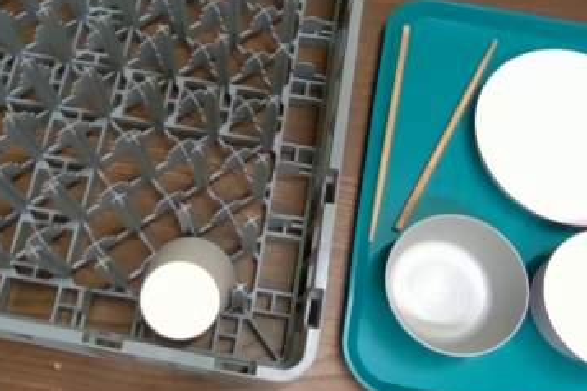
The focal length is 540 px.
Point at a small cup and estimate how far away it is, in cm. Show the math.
Pixel: (189, 276)
Opposite edges: (149, 269), (224, 307)
Apparent span = √((224 - 149)² + (307 - 269)²) = 84 px
True span ≈ 5.9 cm
Distance = focal length × true span / apparent span = 540 × 5.9 / 84 = 37.9 cm
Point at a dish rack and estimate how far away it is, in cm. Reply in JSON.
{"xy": [61, 102], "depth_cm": 51.2}
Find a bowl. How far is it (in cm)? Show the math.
Pixel: (456, 276)
Opposite edges: (387, 285), (528, 285)
Apparent span = 528 - 387 = 141 px
True span ≈ 11.6 cm
Distance = focal length × true span / apparent span = 540 × 11.6 / 141 = 44.4 cm
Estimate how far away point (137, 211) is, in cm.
48.1
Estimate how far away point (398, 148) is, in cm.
52.4
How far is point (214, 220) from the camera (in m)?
0.48
